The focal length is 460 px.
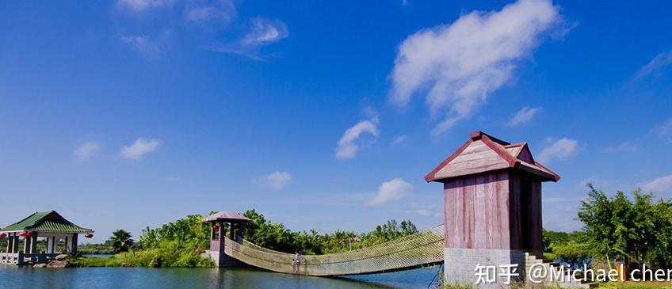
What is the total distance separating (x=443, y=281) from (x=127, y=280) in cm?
1236

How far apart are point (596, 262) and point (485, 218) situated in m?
6.93

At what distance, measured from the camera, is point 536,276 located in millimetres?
11797

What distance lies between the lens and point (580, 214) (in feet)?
49.6

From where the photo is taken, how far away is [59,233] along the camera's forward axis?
2787 cm

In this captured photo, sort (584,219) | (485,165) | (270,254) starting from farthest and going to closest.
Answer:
(270,254) → (584,219) → (485,165)

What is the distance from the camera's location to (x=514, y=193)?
12310 mm

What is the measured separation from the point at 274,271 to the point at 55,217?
51.4 ft

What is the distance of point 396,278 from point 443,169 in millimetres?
8701

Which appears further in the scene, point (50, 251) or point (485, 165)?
point (50, 251)

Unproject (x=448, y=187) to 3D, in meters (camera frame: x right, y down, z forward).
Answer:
(3.34, 1.28, 13.86)

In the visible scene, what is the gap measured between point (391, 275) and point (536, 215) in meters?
10.8

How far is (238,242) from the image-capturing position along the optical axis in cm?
2543

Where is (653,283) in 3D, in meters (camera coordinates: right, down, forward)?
(8.92, 3.90, 13.13)

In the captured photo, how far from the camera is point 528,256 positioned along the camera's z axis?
1209cm

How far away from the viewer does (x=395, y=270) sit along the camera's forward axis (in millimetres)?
16523

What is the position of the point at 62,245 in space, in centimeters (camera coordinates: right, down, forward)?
(-2166, 797, 3640)

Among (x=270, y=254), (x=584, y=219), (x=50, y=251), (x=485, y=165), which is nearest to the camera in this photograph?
(x=485, y=165)

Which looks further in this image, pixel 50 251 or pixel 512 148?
pixel 50 251

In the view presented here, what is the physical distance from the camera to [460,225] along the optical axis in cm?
1323

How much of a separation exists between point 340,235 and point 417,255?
2582cm

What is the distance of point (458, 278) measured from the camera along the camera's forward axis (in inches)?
516

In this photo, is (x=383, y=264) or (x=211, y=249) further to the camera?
(x=211, y=249)
